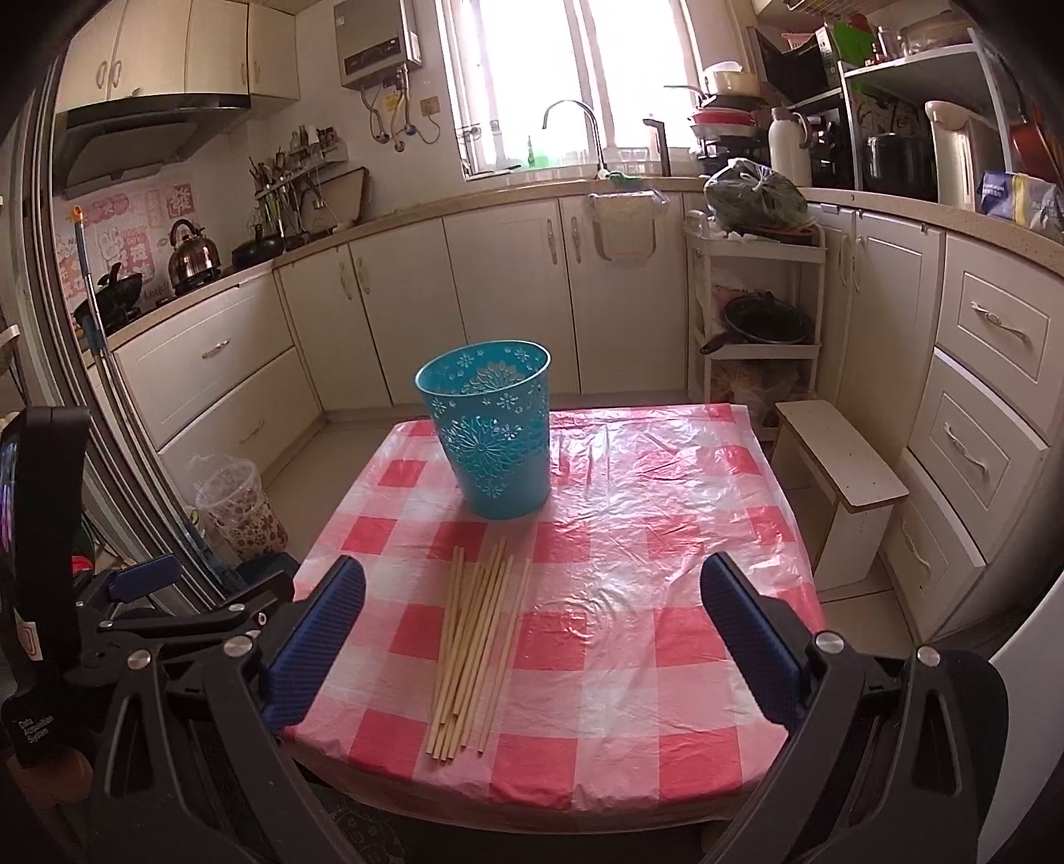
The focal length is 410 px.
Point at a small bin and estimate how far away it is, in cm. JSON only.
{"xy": [485, 394], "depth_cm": 33.8}
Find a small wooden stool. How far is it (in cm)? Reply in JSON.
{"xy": [818, 439], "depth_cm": 70.8}
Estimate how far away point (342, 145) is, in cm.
138.3
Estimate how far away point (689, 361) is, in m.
1.25
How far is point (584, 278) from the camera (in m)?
1.17
